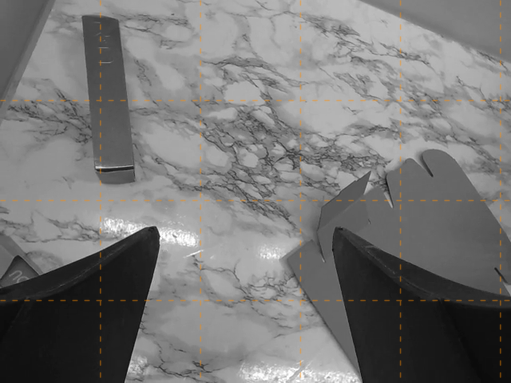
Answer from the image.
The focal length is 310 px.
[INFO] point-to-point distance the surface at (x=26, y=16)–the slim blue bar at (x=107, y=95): 6.9 inches
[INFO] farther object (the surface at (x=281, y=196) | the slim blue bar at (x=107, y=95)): the surface at (x=281, y=196)
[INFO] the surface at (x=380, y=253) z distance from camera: 4.2 inches
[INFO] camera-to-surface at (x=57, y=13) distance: 15.8 inches
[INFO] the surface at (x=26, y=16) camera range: 15.4 inches
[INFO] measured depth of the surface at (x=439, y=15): 22.1 inches
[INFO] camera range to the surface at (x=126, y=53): 16.3 inches
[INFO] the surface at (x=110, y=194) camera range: 14.6 inches
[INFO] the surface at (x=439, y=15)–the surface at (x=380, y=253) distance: 25.2 inches
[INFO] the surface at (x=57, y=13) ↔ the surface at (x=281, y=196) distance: 14.9 inches
